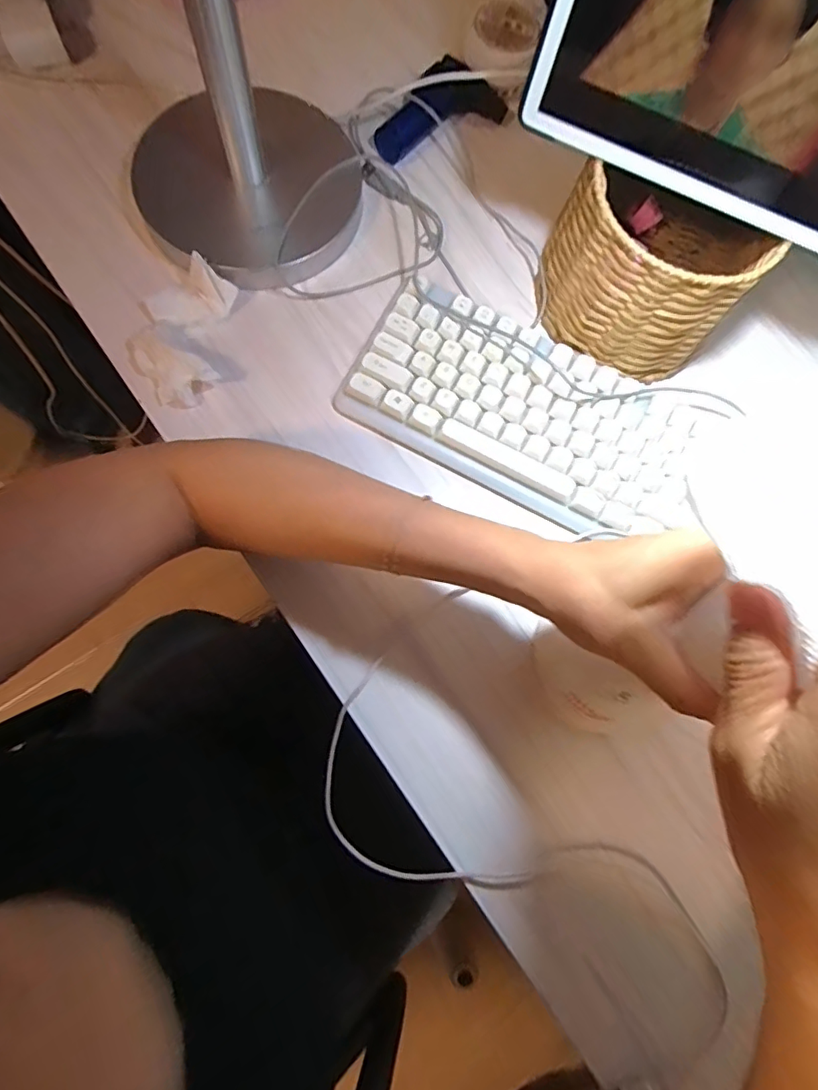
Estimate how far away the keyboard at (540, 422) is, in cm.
39.8
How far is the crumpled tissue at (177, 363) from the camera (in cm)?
38.9
